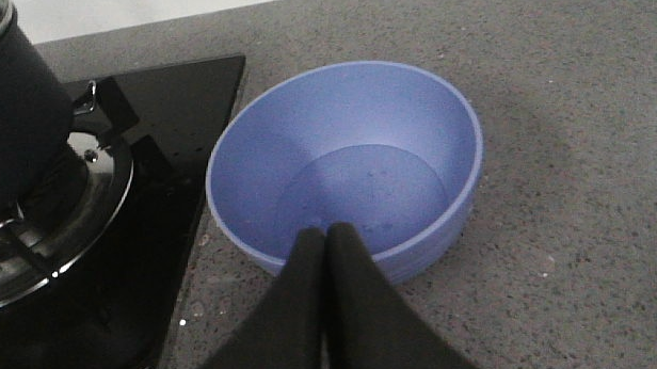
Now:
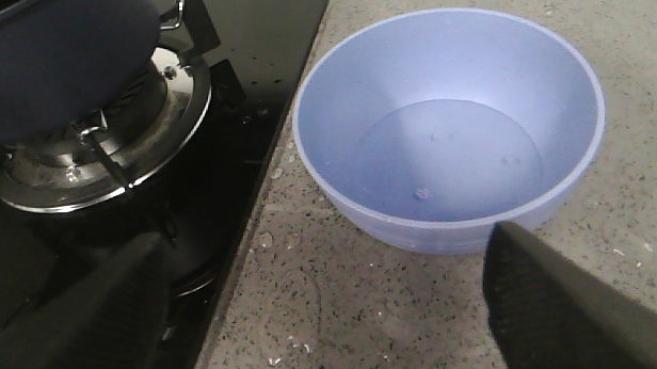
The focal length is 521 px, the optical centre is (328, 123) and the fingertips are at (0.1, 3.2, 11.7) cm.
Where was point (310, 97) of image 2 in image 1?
[223, 161]
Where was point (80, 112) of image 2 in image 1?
out of view
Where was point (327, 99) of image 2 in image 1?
[241, 161]
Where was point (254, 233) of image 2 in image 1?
[185, 304]
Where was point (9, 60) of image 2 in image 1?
out of view
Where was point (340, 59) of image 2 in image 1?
[249, 121]
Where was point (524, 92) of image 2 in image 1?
[421, 129]
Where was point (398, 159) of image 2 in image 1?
[317, 208]
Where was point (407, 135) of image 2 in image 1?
[324, 184]
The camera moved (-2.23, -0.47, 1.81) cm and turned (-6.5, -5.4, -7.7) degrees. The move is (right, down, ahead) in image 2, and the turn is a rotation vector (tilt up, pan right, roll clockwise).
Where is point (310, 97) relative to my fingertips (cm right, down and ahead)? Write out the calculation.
Match in image 1: (223, 161)
Lens distortion: small
Corrected for the turn = (223, 161) rotated by (6.5, 5.4, 7.7) degrees = (273, 91)
Parallax in x = 273 - 310 = -37 px
Pixels from centre = 273 - 328 = -55 px
Depth = (focal length * move right - pixels from centre * move ahead) / parallax = (521 * (-2.23) - (-55) * 1.81) / (-37) = (-1161.83 - (-99.55)) / (-37) = -1062.28 / (-37) = 28.7 cm
Right of the camera = (x - centre x) * depth / focal length = (310 - 328) * 28.7 / 521 = -1.0 cm
Down from the camera = (y - centre y) * depth / focal length = (97 - 123) * 28.7 / 521 = -1.4 cm
Offset = (right, down, depth) - fingertips = (-1.0, -1.4, 28.7) - (0.1, 3.2, 11.7) = (-1.1, -4.6, 17.0) cm
Between the fingers? no
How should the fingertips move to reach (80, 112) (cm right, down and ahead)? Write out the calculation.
Match in image 1: out of view, so can't triangulate
Depth ~ 31.2 cm
Right of the camera ~ -14.7 cm
Down from the camera ~ -0.6 cm
Offset = (right, down, depth) - fingertips = (-14.7, -0.6, 31.2) - (0.1, 3.2, 11.7) = (-14.8, -3.8, 19.5) cm
Between the fingers? no
